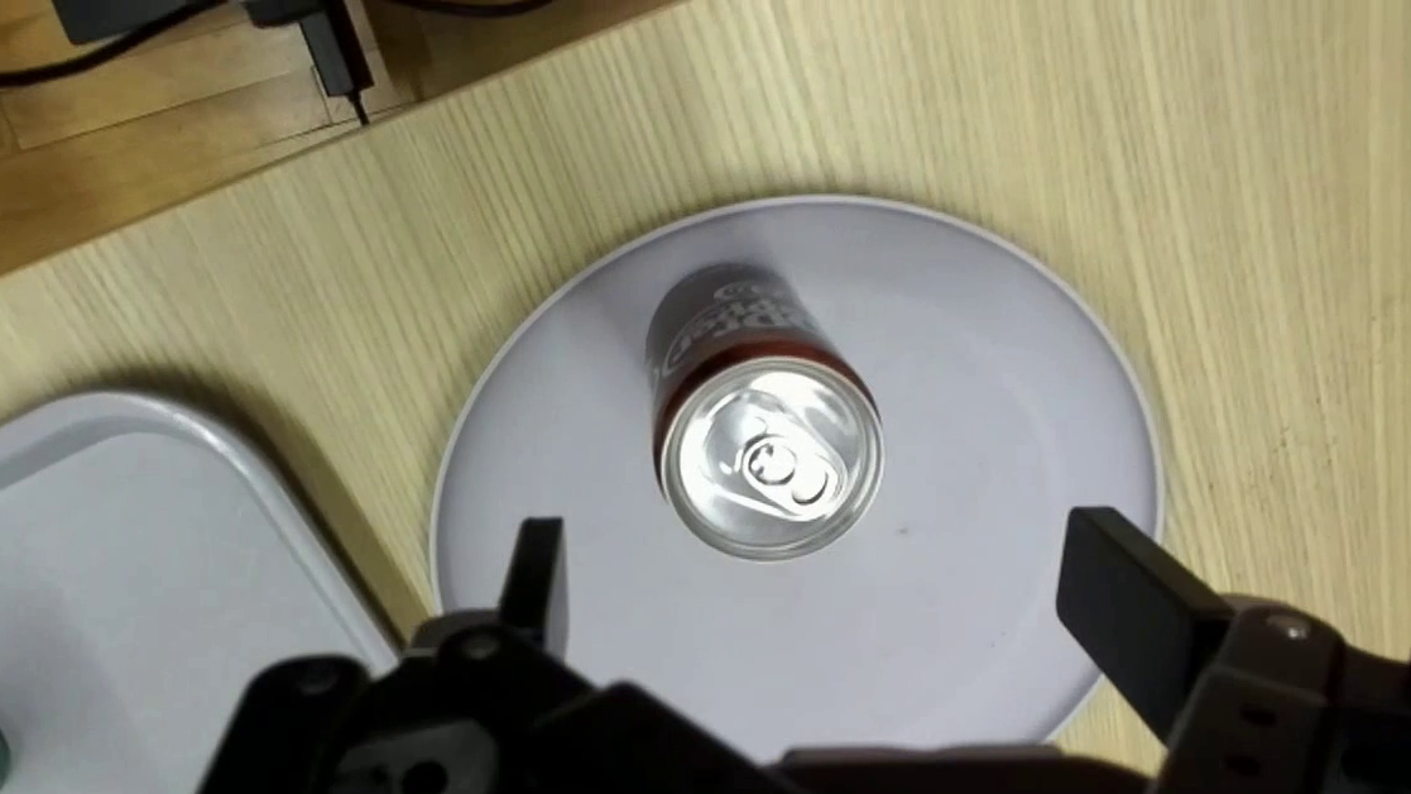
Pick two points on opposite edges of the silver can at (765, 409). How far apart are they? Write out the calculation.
Real size ~ 5.2 cm
Edges: (655, 420), (871, 400)
Size in pixels = sqrt((871 - 655)**2 + (420 - 400)**2) = 217 px
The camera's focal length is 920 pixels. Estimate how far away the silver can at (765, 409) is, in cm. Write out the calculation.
Distance = focal length * real size / size in pixels = 920 * 5.2 / 217 = 22.0 cm
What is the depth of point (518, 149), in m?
0.30
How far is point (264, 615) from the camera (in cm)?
35.7
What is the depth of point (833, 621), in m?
0.36
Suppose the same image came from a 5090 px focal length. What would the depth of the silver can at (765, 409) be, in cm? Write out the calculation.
Distance = focal length * real size / size in pixels = 5090 * 5.2 / 217 = 122.0 cm
